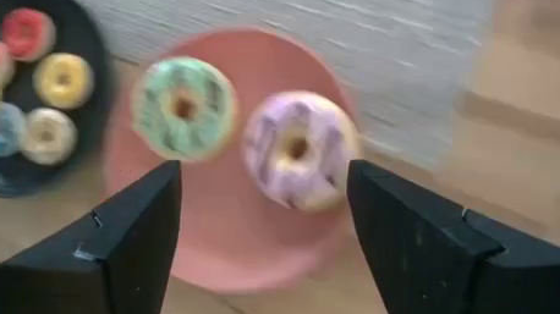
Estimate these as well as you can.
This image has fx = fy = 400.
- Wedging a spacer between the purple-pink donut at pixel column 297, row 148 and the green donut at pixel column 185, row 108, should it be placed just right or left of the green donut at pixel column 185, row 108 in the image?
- Right
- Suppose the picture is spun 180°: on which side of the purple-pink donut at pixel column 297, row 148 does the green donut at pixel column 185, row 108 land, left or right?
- Right
